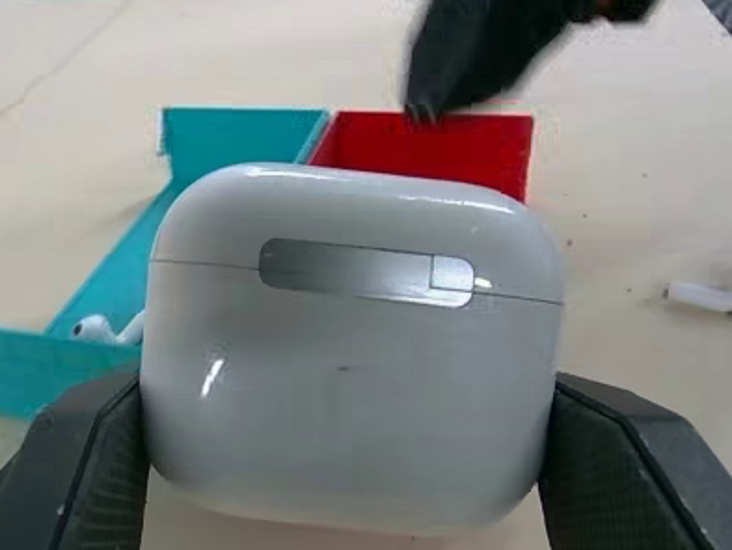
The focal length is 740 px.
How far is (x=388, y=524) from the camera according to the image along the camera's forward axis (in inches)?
3.46

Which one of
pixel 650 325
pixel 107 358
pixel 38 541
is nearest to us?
pixel 38 541

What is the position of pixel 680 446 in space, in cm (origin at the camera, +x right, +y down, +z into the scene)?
(3.1, 1.7, 7.5)

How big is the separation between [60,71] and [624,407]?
52.9 cm

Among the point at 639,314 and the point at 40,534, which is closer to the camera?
the point at 40,534

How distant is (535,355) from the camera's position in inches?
3.62

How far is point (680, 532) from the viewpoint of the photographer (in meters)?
0.06

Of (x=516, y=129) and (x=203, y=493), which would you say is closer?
(x=203, y=493)

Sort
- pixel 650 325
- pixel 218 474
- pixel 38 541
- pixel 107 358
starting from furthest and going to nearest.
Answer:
pixel 650 325
pixel 107 358
pixel 218 474
pixel 38 541

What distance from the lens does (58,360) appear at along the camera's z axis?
20.0 centimetres

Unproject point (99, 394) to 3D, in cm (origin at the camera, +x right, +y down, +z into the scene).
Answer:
(-3.3, 1.5, 8.7)

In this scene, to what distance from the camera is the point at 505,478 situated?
89 millimetres

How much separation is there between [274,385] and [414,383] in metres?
0.02

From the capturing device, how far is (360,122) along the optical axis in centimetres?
30.2

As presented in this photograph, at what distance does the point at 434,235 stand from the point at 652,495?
1.51 inches

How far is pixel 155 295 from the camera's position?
9.1 cm

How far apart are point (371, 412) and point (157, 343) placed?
0.092 feet

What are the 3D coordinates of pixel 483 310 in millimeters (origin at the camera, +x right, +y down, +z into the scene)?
(14, 4, 90)

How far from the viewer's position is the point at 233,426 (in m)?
0.09

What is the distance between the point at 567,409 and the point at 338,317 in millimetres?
31

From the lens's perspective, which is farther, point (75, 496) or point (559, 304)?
point (559, 304)

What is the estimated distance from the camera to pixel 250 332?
3.48 inches

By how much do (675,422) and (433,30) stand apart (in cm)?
12.9
